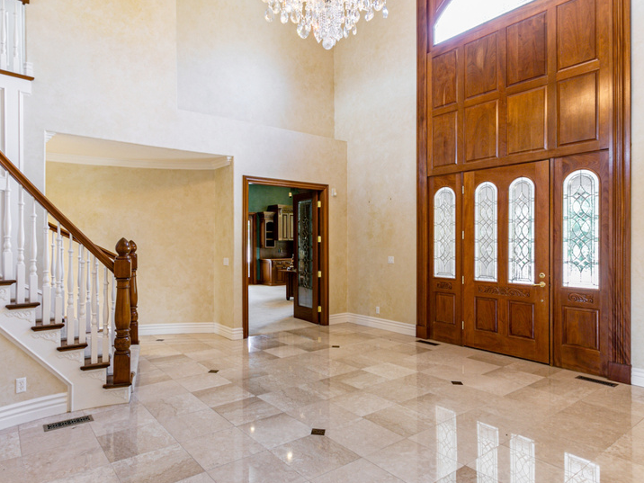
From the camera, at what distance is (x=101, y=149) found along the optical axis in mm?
5308

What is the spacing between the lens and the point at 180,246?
6.46m

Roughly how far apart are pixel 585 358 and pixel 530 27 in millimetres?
3911

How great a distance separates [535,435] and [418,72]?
506 cm

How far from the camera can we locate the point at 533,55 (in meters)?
5.07

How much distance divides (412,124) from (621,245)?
3165 millimetres

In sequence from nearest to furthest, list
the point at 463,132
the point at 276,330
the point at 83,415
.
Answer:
the point at 83,415
the point at 463,132
the point at 276,330

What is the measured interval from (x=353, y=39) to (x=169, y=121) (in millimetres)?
3860

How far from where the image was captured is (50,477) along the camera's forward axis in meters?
2.41

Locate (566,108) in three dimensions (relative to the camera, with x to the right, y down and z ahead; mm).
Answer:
(2732, -1498, 4804)

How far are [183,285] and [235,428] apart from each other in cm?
375

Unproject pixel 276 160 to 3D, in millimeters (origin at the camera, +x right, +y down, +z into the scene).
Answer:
(-749, -1296, 6485)

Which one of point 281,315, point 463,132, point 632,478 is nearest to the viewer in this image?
point 632,478

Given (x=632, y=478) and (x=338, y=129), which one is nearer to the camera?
(x=632, y=478)

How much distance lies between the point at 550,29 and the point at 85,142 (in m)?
5.73

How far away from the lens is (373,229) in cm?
695

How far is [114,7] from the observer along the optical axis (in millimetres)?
4860

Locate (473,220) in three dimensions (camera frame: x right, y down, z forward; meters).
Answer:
(2.04, -0.28, 5.67)

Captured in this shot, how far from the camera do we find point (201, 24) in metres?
5.89

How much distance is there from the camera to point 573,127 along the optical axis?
4.76 meters

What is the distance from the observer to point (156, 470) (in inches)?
99.2

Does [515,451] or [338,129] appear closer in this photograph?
[515,451]
